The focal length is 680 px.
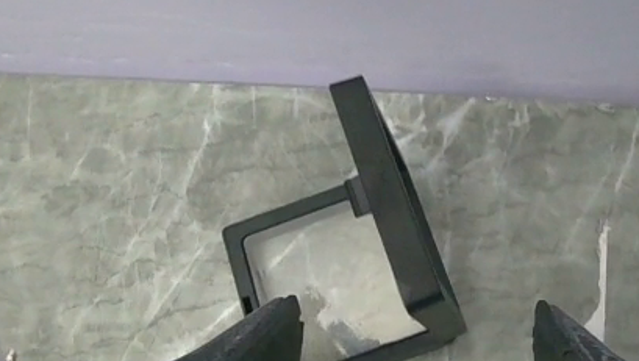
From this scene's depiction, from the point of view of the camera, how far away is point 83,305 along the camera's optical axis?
278 millimetres

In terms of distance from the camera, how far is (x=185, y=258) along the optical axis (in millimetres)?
275

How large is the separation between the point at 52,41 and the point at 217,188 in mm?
94

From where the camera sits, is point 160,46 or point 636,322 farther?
point 160,46

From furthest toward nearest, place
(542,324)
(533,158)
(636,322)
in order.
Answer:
(533,158) > (636,322) > (542,324)

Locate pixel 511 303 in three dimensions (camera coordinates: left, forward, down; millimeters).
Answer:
(-70, 236, 45)

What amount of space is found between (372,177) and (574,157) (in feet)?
0.355

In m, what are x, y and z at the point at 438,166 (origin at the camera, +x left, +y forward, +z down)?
(-0.047, 0.263, -0.006)

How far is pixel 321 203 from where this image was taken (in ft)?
0.857

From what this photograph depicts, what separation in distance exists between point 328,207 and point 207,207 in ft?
0.163

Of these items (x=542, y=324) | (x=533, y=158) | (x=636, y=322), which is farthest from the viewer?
(x=533, y=158)

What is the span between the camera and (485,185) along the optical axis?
0.255 metres

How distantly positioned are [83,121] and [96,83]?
18 mm

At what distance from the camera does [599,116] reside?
254 millimetres

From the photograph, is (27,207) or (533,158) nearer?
(533,158)

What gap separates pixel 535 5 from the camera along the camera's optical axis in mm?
223

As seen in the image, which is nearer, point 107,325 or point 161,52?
point 107,325

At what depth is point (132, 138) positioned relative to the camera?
301 mm

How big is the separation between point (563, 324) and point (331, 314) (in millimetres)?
142

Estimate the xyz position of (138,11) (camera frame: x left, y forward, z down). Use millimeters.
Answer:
(66, 276, -63)

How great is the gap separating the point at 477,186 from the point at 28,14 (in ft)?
0.615

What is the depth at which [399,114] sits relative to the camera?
27.5cm

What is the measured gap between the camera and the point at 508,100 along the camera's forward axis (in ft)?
0.872
